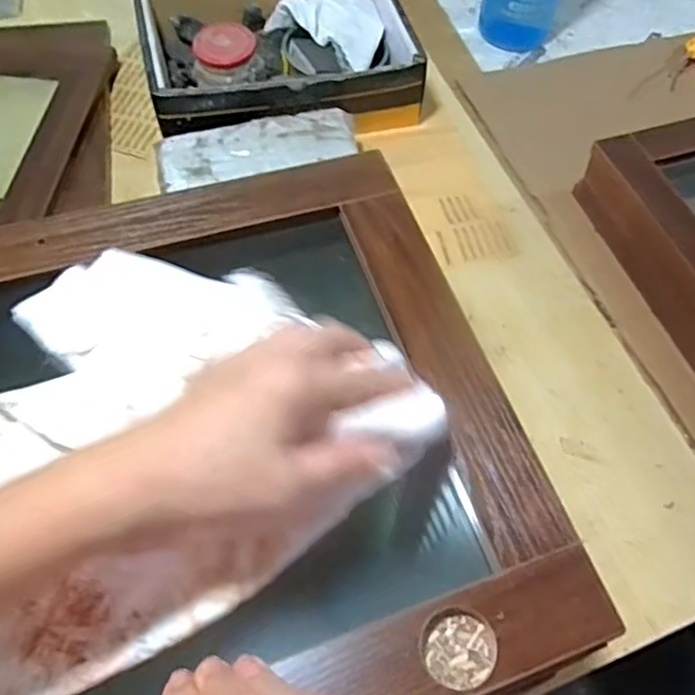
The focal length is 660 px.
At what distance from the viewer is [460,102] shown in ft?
2.734

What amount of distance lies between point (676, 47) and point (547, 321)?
56.9cm

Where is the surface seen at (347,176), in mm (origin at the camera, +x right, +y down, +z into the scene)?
(1, -123, 467)

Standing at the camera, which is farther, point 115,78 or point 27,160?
point 115,78

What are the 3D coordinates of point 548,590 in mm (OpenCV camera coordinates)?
(97, 117, 314)

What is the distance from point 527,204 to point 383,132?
7.54 inches

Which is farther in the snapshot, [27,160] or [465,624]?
[27,160]

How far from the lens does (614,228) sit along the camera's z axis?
68.3cm

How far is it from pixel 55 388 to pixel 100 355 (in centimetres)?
3.2

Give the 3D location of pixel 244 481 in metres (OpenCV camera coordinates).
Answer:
(-0.042, 0.055, 0.278)

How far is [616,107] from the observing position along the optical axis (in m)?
0.880

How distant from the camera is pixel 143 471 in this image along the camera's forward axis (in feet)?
0.879

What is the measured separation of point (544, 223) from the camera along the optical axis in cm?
74.5

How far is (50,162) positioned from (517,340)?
0.535 m

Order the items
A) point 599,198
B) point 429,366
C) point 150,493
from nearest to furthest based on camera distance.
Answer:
1. point 150,493
2. point 429,366
3. point 599,198

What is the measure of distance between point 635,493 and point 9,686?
1.600 ft

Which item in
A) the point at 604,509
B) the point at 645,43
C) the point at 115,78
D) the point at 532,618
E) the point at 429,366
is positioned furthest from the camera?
the point at 645,43

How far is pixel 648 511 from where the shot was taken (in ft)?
1.847

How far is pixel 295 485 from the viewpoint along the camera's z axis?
28.9 centimetres

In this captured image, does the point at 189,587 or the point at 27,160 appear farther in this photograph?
the point at 27,160

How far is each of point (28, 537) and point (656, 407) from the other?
0.534 m

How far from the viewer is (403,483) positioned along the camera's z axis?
55.7 cm

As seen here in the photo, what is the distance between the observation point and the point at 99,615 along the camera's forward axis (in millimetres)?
315
